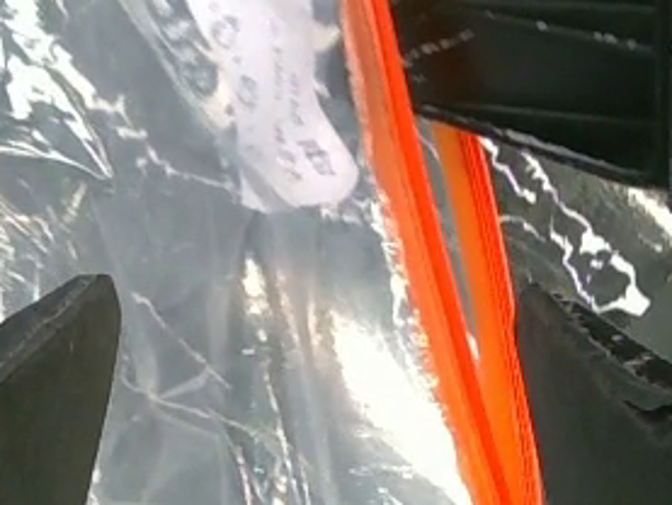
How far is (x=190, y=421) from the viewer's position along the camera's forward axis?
36.0 cm

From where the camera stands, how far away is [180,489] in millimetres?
358

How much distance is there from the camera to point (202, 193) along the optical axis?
367 millimetres

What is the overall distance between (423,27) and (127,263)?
0.692 feet

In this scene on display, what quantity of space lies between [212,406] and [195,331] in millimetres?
29

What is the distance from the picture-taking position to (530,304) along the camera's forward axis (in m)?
0.141

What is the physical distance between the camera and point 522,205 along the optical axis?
1.262 ft

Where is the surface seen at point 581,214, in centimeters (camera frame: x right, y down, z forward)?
(10.0, -1.6, 38.8)

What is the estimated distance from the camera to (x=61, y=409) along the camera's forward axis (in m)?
0.122

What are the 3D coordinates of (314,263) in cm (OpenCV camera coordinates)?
(-0.9, 0.4, 36.7)

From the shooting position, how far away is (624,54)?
0.158 metres

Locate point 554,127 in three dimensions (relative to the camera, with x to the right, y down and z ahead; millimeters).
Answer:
(40, -23, 172)

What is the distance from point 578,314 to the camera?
0.423 feet

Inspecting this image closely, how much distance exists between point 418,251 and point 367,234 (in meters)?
0.182

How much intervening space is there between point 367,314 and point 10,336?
0.260 meters

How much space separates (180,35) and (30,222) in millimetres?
93

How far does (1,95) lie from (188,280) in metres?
0.101

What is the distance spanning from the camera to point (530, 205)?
38.5 cm

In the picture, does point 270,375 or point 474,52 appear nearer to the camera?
point 474,52
